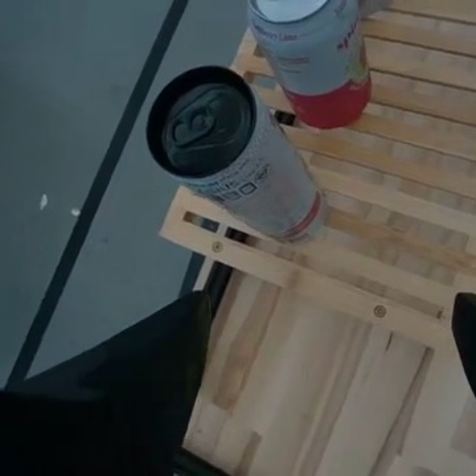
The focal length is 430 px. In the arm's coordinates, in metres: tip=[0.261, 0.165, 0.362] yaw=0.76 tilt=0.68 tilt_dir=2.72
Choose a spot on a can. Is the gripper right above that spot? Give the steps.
Can: at (307, 32)
Spot straight below the gripper: (415, 350)
Gap right in the picture ~ -0.032 m
Gap up in the picture ~ 0.163 m
Picture right, in the arm's axes = (cos(yaw), sin(yaw)) = (cos(0.76), sin(0.76)) = (0.725, 0.689)
Picture up, in the arm's axes = (-sin(yaw), cos(yaw)) = (-0.689, 0.725)
Move = gap right * picture right + gap up * picture up = -0.032 * (0.725, 0.689) + 0.163 * (-0.689, 0.725) = (-0.136, 0.096) m
Target = tip + move = (0.261, 0.165) + (-0.136, 0.096) = (0.125, 0.261) m
Distance to move = sqrt((-0.136)**2 + 0.096**2) = 0.166 m
Lined up (within 0.02 m)? 0.166 >= 0.02, so no
